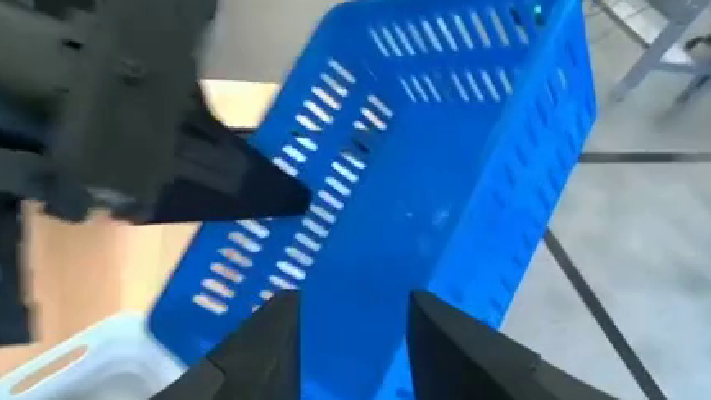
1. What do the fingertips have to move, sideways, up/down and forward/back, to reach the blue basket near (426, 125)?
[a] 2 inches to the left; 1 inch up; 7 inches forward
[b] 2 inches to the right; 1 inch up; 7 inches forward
[b]
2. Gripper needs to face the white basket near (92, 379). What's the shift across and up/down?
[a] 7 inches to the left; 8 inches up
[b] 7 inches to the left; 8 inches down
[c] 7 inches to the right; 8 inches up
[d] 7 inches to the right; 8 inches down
[b]
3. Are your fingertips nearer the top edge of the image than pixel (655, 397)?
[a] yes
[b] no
[a]
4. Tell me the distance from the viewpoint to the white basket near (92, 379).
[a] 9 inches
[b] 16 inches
[b]
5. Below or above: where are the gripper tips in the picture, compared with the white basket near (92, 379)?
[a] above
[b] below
[a]
